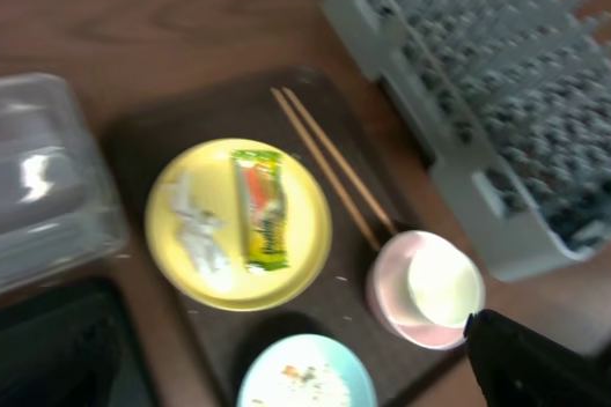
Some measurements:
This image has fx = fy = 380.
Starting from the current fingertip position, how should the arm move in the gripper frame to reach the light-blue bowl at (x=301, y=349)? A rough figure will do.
1 cm to the right, 21 cm down and 18 cm forward
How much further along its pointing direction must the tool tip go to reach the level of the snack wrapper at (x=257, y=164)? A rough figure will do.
33 cm
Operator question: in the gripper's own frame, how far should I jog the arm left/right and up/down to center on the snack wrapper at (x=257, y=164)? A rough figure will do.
4 cm to the left and 8 cm down
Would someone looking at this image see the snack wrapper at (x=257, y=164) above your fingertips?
yes
